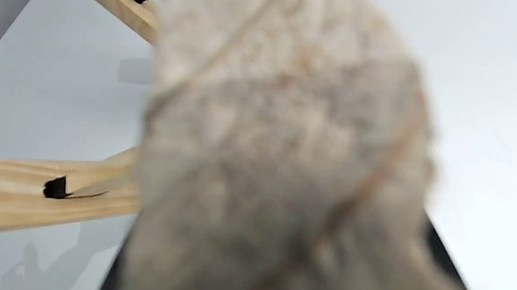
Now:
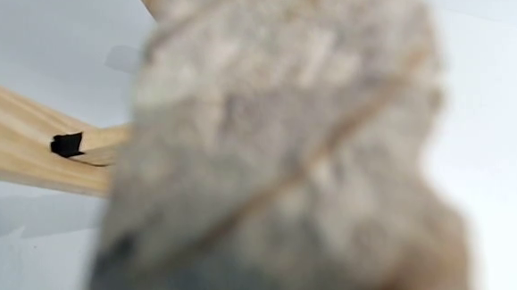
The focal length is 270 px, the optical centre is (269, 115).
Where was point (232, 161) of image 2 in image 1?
moved
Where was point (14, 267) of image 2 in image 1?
out of view
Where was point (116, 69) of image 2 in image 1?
[90, 119]
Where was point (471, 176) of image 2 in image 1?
[485, 144]
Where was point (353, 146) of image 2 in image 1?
moved
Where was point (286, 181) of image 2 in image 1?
moved
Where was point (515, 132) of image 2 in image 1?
out of view
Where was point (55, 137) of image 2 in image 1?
on the gripper
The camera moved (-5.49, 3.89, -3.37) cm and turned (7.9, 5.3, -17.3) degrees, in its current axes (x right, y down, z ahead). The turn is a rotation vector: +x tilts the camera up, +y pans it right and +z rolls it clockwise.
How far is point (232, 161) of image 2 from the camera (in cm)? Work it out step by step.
Same point in image 1: it moved, so can't triangulate
Depth ≈ 7.5 cm
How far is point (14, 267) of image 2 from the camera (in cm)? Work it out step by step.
Same point in image 1: out of view, so can't triangulate
Depth ≈ 23.2 cm
